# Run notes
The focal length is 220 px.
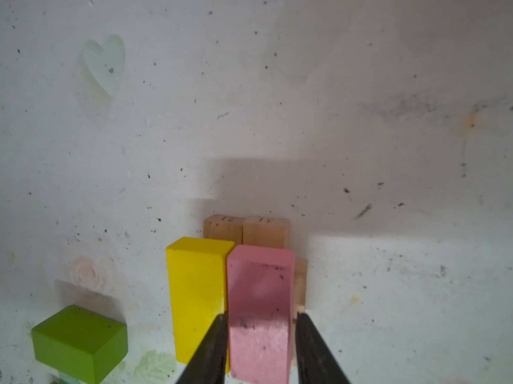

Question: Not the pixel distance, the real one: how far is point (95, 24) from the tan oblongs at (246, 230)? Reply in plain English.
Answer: I'd say 15.4 cm.

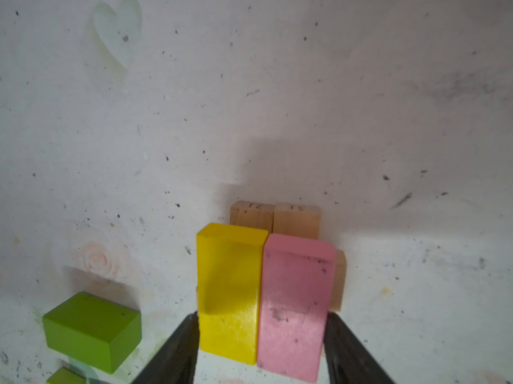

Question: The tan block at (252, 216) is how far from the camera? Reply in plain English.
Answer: Roughly 11.8 cm from the viewpoint.

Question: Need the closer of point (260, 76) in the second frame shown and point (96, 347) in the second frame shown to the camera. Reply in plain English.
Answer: Point (260, 76) in the second frame shown is nearer the lens.

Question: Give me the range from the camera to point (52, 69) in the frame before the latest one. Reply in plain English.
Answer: Maybe 15.8 cm.

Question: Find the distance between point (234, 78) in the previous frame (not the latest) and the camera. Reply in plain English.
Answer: It's roughly 12.5 cm from the lens.

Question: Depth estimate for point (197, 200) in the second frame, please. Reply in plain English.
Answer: 14.0 cm from the camera.

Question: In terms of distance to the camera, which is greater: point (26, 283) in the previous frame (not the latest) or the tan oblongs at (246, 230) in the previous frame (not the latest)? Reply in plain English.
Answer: Point (26, 283) in the previous frame (not the latest), it's more distant.

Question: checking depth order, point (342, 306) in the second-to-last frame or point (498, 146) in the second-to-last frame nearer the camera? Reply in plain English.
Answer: That would be point (498, 146) in the second-to-last frame.

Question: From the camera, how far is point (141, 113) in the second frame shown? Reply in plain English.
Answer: Close to 13.8 cm.

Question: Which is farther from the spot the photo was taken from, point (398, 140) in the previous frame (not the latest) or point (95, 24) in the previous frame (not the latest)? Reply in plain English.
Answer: Point (95, 24) in the previous frame (not the latest) is the more distant one.

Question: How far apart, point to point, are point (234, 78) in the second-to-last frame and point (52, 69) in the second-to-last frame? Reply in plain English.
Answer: The distance is about 13.5 cm.

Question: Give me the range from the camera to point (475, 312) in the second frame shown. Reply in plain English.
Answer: About 11.0 cm from the camera.

